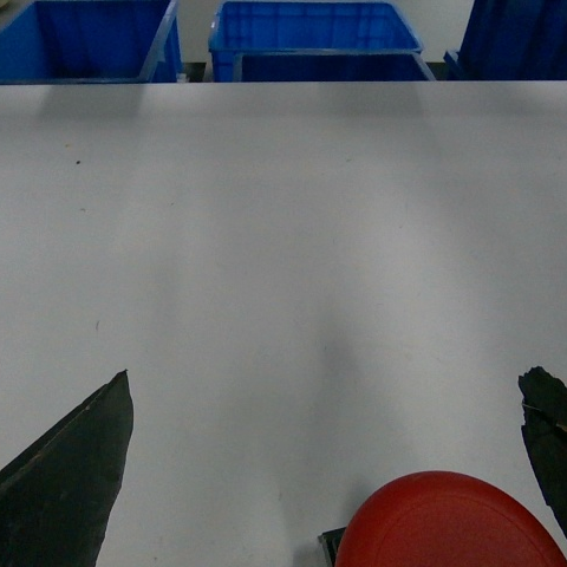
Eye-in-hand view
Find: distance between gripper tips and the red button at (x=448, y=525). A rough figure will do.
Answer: 3 cm
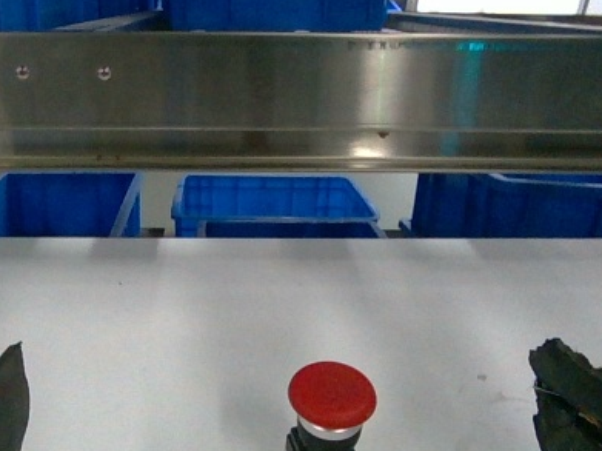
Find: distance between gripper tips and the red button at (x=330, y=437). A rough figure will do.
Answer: 18 cm
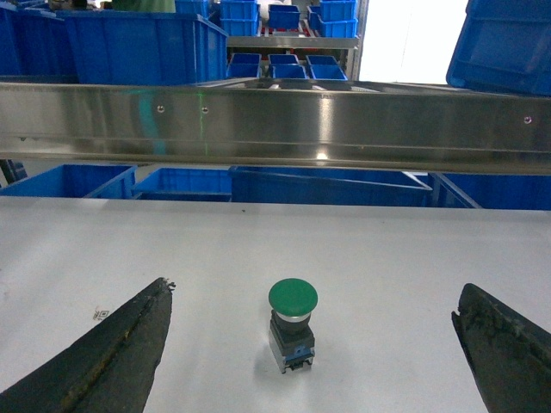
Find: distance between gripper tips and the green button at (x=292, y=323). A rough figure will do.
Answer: 17 cm
